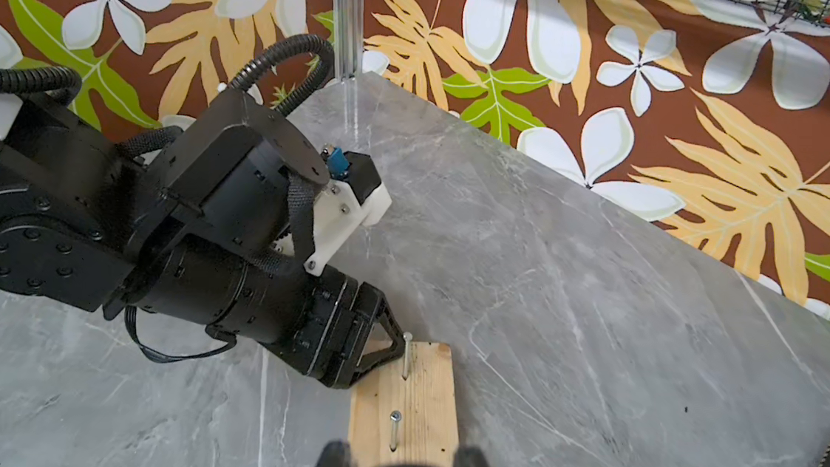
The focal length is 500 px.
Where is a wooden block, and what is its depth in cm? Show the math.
Position in the image: (420, 397)
Edge pixels: (351, 413), (454, 405)
Apparent span = √((454 - 351)² + (413 - 405)²) = 103 px
Real span ≈ 7.6 cm
Distance from the camera = focal length · real span / apparent span = 500 · 7.6 / 103 = 36.9 cm
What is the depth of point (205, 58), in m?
0.73
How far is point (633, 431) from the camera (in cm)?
40.3
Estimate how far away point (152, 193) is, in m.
0.26
